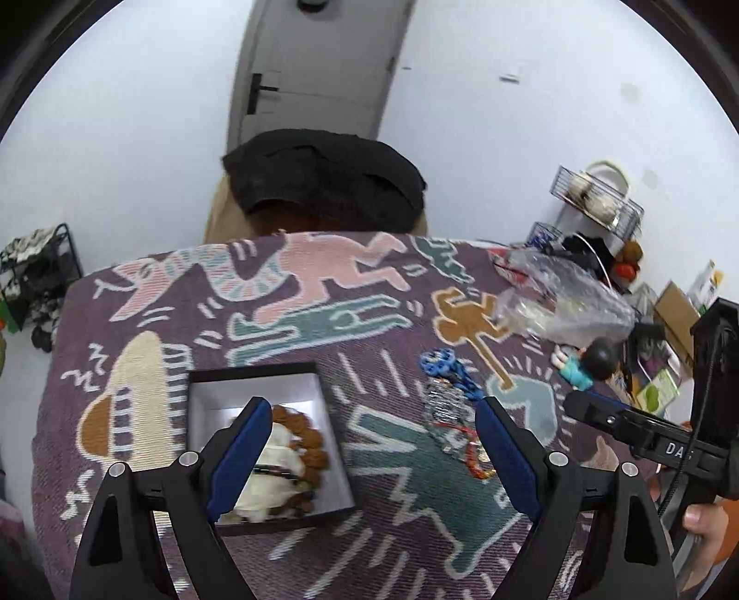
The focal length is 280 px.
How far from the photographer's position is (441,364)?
298mm

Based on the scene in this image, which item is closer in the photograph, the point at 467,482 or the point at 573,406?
the point at 573,406

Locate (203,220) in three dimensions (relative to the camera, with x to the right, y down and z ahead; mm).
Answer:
(-973, -581, 1361)

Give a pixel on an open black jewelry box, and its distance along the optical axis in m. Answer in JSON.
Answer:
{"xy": [259, 383], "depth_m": 0.207}

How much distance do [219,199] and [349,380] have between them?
0.48m

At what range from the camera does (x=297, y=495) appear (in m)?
0.17

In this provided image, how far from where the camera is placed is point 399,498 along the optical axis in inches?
7.88

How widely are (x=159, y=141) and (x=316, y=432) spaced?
1585 mm

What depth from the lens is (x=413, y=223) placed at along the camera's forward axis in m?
0.64

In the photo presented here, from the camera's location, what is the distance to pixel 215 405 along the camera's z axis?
0.692 feet

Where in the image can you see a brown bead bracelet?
(311, 439)

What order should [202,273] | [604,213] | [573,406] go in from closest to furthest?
[573,406] < [202,273] < [604,213]

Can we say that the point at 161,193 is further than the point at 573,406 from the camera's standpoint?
Yes

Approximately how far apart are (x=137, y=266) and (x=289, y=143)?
413 mm

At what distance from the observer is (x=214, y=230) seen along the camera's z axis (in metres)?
0.50

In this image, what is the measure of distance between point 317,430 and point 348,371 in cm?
8.5

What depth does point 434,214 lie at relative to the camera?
4.186 feet

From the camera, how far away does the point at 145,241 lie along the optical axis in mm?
1211

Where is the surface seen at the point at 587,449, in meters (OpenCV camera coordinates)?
(0.276, 0.165, 0.257)

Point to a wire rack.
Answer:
(601, 199)
